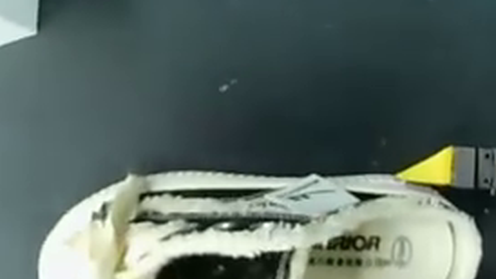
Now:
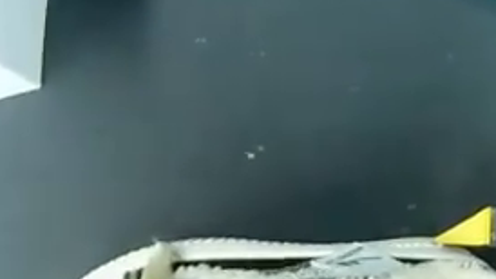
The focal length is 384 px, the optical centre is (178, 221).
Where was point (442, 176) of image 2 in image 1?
[420, 119]
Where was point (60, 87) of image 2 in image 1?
[55, 33]
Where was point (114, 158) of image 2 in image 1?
[101, 96]
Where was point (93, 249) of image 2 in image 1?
[79, 183]
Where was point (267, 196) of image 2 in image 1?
[239, 130]
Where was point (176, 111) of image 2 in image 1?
[157, 52]
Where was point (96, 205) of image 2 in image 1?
[84, 139]
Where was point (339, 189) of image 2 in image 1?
[311, 126]
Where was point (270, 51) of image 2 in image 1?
out of view
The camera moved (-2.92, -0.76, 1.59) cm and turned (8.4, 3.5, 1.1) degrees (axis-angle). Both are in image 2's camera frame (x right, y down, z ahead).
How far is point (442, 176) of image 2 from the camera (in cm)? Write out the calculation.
Match in image 1: (420, 119)
Lens distortion: too large to triangulate
Estimated depth ~ 19.8 cm
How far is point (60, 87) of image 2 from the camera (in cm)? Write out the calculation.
Match in image 1: (55, 33)
Lens distortion: too large to triangulate
Estimated depth ~ 24.7 cm
